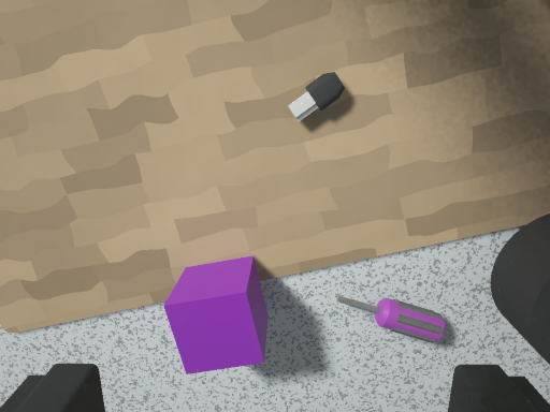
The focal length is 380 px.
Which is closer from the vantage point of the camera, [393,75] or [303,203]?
[393,75]

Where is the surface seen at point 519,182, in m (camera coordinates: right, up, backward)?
(0.163, 0.015, -0.252)

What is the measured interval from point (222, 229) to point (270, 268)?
4.6cm

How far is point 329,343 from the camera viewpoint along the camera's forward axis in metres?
0.298

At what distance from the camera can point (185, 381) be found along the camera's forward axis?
1.028 feet

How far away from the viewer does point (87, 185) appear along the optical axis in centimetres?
26.2

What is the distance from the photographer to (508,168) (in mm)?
249

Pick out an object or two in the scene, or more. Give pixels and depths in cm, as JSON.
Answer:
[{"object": "plug", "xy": [318, 96], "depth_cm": 22.8}, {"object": "screwdriver", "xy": [403, 318], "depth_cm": 26.4}, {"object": "cube", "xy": [218, 315], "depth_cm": 23.0}]

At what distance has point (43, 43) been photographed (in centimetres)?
23.6

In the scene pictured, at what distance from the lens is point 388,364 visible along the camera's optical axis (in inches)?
11.87

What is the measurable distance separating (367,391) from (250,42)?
28.0cm

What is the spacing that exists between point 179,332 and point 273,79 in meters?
0.168

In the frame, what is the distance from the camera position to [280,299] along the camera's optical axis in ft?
0.943

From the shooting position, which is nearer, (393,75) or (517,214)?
(393,75)

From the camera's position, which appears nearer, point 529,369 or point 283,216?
point 283,216

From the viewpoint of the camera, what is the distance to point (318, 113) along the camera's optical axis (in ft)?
0.796

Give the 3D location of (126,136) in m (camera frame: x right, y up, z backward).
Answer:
(-0.099, 0.046, -0.251)

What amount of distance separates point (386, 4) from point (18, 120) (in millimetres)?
246
